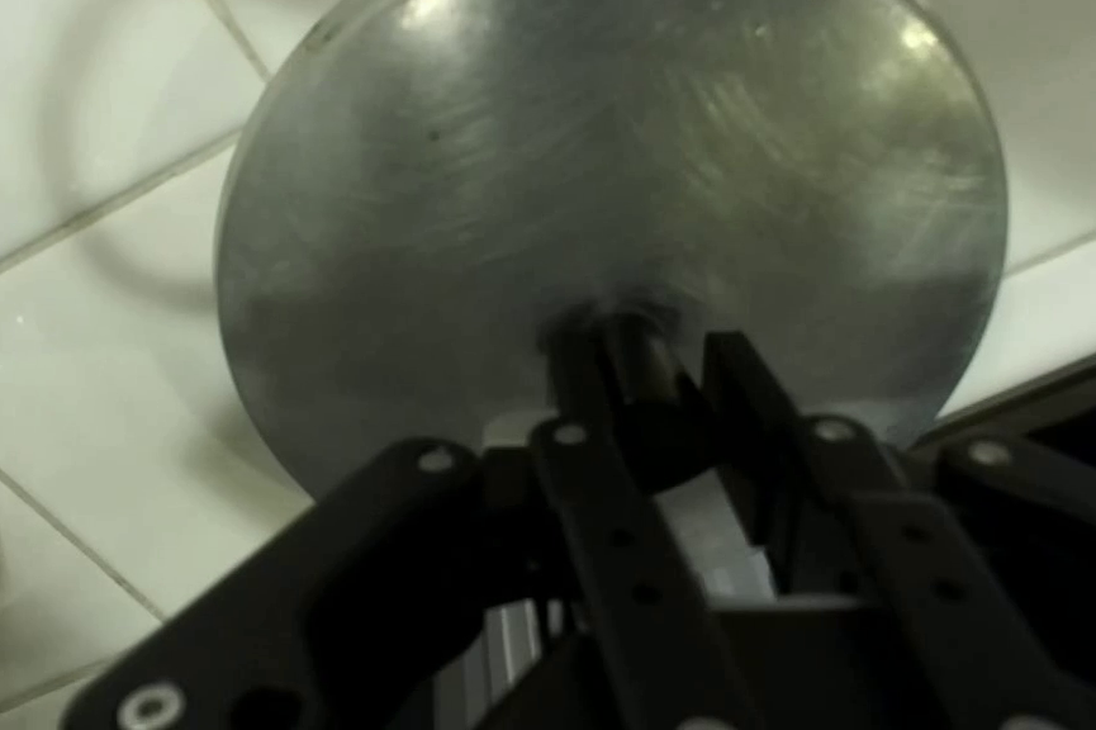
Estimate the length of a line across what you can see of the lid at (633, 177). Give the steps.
Actual size ≈ 13.5 cm
Edges: (218, 215), (1000, 144)
Apparent size = sqrt((1000 - 218)^2 + (215 - 144)^2) = 785 px
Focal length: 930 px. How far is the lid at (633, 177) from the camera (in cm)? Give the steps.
Distance = focal length * actual size / apparent size = 930 * 13.5 / 785 = 16.0 cm
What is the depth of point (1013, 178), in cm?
19.5
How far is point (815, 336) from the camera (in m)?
0.18
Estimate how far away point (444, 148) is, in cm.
15.5
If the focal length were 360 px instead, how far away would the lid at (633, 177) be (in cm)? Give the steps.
Distance = focal length * actual size / apparent size = 360 * 13.5 / 785 = 6.2 cm
